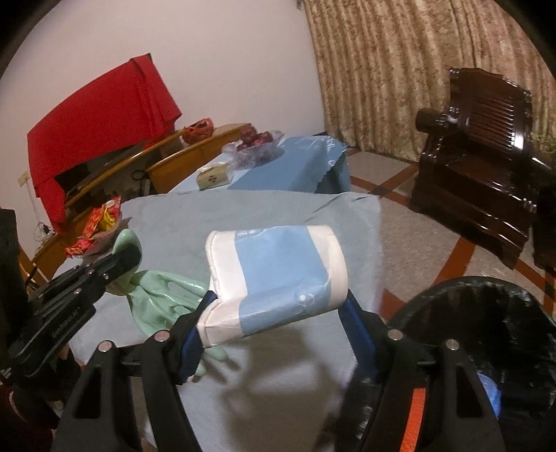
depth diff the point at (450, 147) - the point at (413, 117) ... -53 cm
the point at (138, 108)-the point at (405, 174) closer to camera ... the point at (138, 108)
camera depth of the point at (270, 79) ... 170 cm
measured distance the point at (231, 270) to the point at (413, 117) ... 213 cm
